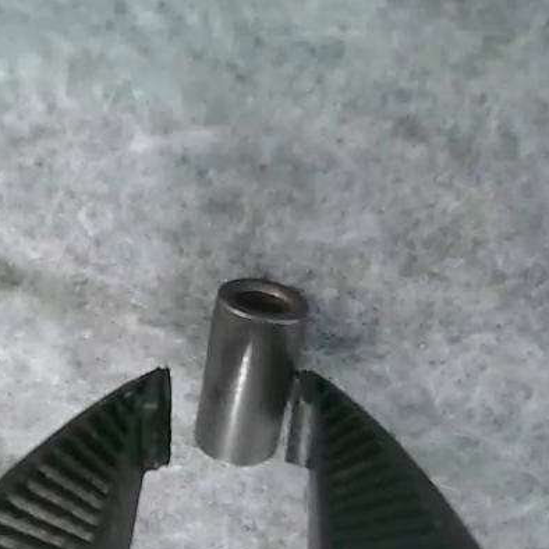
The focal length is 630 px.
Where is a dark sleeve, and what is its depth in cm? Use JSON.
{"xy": [250, 365], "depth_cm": 11.6}
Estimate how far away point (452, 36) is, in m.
0.11
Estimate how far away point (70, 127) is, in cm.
11.8
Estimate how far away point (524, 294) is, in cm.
12.9
